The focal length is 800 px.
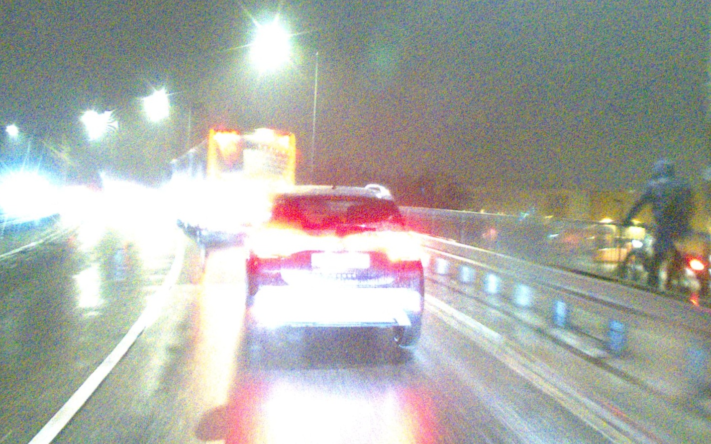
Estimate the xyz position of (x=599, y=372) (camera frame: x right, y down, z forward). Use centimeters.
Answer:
(205, 121, 691)

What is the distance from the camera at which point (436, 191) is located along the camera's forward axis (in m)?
7.11

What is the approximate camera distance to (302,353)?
22.8 ft

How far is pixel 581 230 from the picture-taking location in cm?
1477

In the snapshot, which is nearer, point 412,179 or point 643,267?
point 412,179

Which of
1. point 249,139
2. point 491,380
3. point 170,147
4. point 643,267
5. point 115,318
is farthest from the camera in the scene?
point 170,147

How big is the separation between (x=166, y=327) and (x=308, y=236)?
2.95 meters

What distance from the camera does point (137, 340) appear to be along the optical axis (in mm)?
8185

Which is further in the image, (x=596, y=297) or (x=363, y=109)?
(x=596, y=297)

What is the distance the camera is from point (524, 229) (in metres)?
17.7

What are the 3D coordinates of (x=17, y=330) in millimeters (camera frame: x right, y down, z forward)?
(-3738, 1150, 8804)

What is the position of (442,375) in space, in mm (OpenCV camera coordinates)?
(740, 1244, 6948)

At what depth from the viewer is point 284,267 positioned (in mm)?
6902

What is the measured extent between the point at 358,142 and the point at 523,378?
7.80 ft

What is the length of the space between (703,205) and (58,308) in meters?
8.15

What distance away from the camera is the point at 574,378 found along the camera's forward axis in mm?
6762

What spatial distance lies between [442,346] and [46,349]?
12.1 feet

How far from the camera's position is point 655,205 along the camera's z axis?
9.85 metres

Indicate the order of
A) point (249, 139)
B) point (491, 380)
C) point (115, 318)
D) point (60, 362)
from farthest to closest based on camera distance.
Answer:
point (249, 139) → point (115, 318) → point (60, 362) → point (491, 380)

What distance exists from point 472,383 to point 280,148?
16016mm

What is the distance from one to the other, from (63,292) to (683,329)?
900cm

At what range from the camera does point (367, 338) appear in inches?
273
